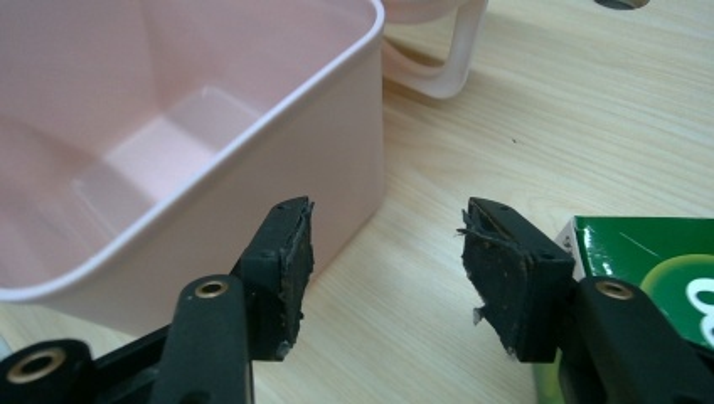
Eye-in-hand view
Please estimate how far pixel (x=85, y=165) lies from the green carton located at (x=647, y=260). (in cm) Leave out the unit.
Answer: 35.2
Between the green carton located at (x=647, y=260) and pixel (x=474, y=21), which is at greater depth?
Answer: pixel (x=474, y=21)
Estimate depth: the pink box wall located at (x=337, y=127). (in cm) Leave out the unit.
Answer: 14.6
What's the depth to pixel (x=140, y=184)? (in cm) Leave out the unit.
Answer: 27.1
